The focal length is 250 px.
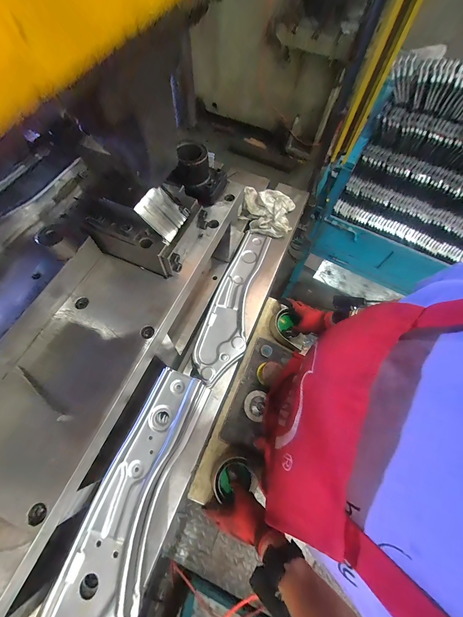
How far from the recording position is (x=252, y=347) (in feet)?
2.053

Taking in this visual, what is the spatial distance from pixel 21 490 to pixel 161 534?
0.841 ft

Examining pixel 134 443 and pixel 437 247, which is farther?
pixel 437 247

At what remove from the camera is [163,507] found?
46.4 cm

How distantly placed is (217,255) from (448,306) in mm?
527

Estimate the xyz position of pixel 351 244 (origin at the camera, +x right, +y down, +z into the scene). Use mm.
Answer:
(486, -260, 1003)

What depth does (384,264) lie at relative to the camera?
1023 mm

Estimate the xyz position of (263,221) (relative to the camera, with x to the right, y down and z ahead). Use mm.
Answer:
(96, -261, 741)

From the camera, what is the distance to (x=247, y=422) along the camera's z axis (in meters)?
0.569

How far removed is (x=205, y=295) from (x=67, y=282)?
0.303m

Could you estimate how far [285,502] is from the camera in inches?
9.18

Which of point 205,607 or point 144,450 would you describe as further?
point 205,607

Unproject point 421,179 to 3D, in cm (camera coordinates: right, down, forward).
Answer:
(63.3, -43.1, 82.6)

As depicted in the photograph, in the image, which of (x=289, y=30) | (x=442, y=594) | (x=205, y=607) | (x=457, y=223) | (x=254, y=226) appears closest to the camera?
(x=442, y=594)

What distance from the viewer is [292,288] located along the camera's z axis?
1.600 meters

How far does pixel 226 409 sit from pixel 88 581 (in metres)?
0.330

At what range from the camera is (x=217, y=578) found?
1016mm

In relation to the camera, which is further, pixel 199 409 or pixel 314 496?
pixel 199 409

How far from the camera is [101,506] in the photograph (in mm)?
383

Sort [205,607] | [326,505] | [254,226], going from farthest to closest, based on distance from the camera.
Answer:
[205,607] > [254,226] > [326,505]

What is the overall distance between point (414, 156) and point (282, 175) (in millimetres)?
1464

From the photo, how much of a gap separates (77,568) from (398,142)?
1.267 m

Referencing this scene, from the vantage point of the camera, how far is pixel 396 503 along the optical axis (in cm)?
17.4
